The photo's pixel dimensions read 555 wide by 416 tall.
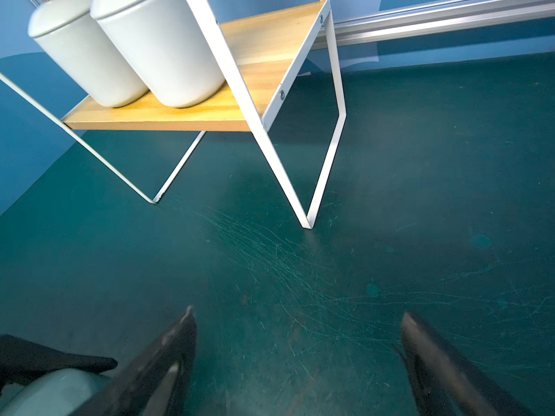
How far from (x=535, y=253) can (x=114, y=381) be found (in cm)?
32.4

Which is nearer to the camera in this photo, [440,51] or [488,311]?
[488,311]

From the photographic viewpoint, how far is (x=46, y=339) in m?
0.347

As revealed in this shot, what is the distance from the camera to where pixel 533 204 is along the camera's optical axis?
0.752 feet

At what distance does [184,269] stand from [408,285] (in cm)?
27.8

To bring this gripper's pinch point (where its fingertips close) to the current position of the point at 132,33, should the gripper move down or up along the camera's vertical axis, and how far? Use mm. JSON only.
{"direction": "up", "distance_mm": 168}

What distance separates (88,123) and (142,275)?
198 millimetres

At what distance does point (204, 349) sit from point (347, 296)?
0.542ft

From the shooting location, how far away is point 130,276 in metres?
0.358

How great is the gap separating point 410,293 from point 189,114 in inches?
10.66

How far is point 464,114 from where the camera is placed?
0.314 m

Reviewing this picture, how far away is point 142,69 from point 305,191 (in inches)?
8.81

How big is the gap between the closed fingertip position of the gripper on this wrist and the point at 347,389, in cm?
16.1

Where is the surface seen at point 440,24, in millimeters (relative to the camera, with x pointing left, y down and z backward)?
(-250, -262, -327)

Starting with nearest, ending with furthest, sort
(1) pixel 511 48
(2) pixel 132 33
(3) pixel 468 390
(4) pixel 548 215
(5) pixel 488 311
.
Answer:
(3) pixel 468 390
(2) pixel 132 33
(5) pixel 488 311
(4) pixel 548 215
(1) pixel 511 48

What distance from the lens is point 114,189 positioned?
0.495 m

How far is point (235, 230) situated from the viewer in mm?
340

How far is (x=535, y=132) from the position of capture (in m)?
0.267

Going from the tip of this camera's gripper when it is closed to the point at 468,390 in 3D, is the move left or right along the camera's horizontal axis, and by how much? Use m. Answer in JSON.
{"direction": "right", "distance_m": 0.044}

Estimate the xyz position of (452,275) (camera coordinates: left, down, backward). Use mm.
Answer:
(-175, 62, -223)

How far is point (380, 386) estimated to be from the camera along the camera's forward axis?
201 millimetres

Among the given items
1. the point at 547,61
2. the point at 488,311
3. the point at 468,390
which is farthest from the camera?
the point at 547,61

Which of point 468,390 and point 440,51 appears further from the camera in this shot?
point 440,51

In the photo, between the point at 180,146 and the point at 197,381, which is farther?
the point at 180,146

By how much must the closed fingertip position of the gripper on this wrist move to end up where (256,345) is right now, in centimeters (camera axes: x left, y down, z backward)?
(2.8, 8.7, -15.5)

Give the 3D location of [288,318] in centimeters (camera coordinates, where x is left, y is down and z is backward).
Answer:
(-1.3, 10.9, -25.6)

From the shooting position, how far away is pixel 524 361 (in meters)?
0.178
